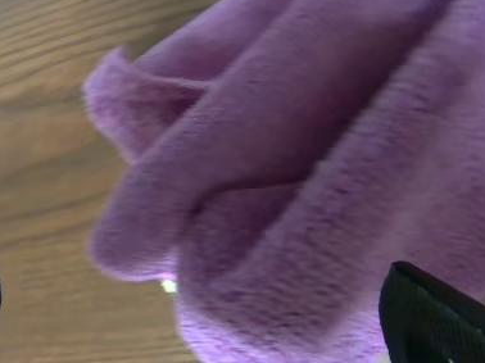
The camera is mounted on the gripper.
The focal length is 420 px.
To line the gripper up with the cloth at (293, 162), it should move thirty-three millimetres to the right and eight millimetres up.
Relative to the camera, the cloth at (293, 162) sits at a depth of one hundred twenty-seven millimetres.
